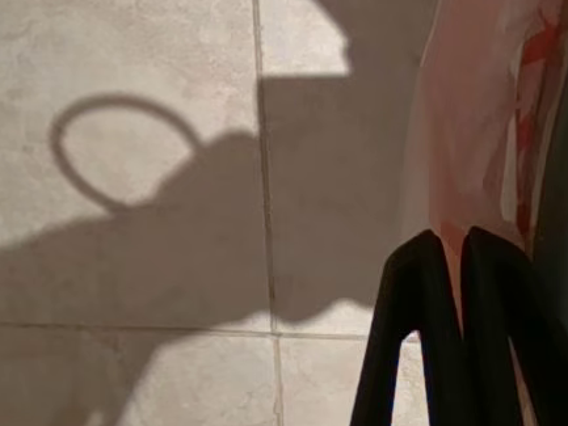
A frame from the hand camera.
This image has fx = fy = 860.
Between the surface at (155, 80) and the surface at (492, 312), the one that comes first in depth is the surface at (492, 312).
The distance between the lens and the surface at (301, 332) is 45 centimeters.
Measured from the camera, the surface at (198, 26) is 43 centimeters away.
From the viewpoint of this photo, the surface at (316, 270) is 45 centimeters away.
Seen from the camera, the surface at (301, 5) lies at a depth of 42 centimeters.
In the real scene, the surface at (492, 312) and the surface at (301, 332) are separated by 35 centimeters, point to point.
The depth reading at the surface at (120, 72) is 44 centimeters.
